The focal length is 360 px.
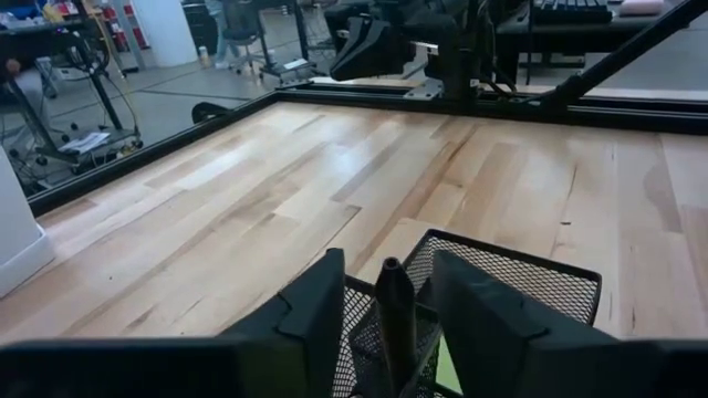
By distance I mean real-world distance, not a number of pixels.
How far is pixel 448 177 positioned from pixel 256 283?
24.3 cm

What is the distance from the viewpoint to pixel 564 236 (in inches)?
12.21

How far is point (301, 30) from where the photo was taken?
4055mm

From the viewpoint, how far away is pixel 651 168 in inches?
15.33

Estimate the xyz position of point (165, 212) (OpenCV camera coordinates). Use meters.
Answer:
(-0.218, 0.012, 0.404)

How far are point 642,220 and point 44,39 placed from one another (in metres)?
3.427

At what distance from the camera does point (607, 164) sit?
0.407 m

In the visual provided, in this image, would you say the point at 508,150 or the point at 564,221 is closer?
the point at 564,221

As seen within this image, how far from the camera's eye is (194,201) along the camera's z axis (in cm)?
42.0

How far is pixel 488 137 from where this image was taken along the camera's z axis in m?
0.495

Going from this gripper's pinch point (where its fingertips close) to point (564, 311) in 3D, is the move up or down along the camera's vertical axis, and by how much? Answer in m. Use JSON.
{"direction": "down", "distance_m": 0.044}

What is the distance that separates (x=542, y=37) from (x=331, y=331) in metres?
0.951

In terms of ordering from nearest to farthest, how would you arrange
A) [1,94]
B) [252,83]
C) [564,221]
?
[564,221] → [1,94] → [252,83]

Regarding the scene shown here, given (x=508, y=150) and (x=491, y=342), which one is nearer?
(x=491, y=342)

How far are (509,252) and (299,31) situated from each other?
4391 millimetres

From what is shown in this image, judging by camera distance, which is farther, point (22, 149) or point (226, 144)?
point (22, 149)

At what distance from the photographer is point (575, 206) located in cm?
34.6

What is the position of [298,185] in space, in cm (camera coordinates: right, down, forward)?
(-7.1, -2.1, 43.1)

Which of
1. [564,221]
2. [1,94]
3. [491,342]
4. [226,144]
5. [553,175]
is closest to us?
[491,342]

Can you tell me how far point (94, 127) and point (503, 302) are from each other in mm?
4054

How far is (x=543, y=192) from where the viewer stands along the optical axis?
37.0 cm

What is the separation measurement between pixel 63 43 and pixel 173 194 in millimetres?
3045

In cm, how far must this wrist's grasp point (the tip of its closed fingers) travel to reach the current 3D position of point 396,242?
21.6

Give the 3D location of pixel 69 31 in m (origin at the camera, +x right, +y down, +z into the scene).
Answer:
(-2.055, -1.220, 2.526)

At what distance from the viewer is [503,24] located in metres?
0.871

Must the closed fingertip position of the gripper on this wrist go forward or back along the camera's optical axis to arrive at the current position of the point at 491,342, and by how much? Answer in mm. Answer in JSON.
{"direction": "back", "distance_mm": 40}

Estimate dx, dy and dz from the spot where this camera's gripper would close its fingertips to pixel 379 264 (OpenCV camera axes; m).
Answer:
(0.009, 0.033, 0.192)
